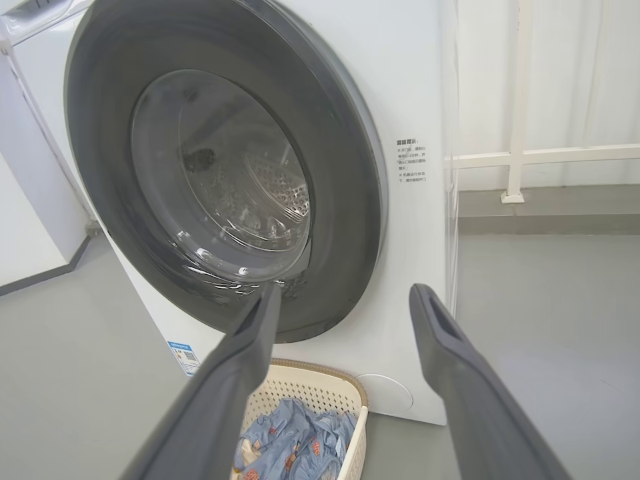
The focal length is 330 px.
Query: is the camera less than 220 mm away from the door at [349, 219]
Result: Nope
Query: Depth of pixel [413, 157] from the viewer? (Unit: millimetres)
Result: 331 mm
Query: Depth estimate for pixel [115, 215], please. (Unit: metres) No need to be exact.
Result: 0.52 m
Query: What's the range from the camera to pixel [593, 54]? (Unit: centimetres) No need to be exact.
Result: 83 cm
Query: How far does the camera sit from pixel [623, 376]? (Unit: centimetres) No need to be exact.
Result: 55 cm
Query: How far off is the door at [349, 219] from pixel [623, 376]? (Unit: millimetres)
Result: 617 mm
